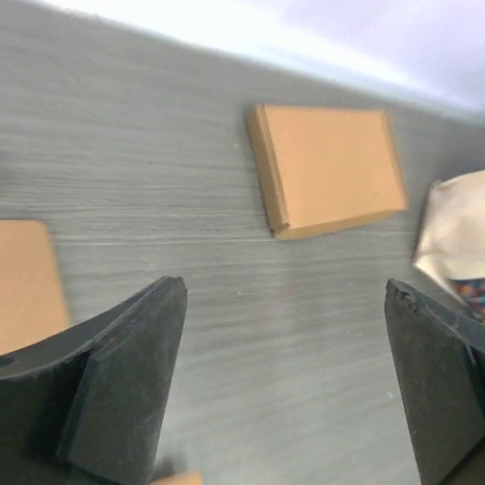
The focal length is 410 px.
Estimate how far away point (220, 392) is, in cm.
38.8
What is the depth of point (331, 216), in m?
0.457
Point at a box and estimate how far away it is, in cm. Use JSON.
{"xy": [326, 160], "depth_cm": 46.6}
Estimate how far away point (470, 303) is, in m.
0.603
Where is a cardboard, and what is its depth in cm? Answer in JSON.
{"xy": [12, 300], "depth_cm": 30.2}
